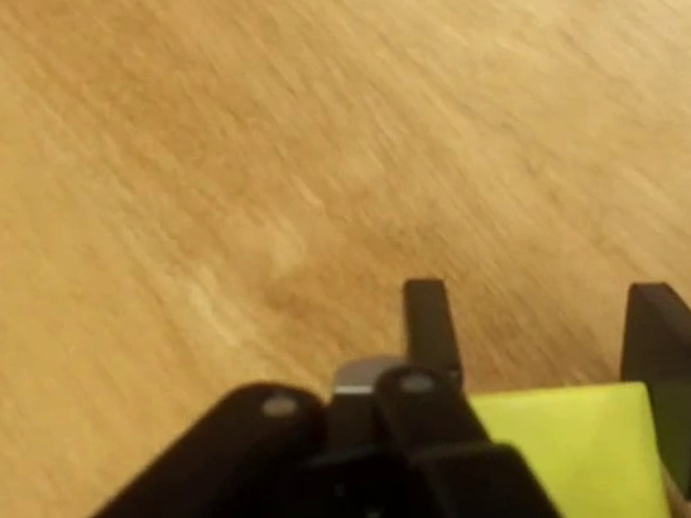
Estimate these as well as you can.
Which would the camera see as farther away: the point at (321,87) or the yellow block near (588,456)?
the point at (321,87)

Range to the point at (687,202) (inches)?
7.7 inches

How much distance separates the camera from the point at (331,264) (inches)?
7.7 inches

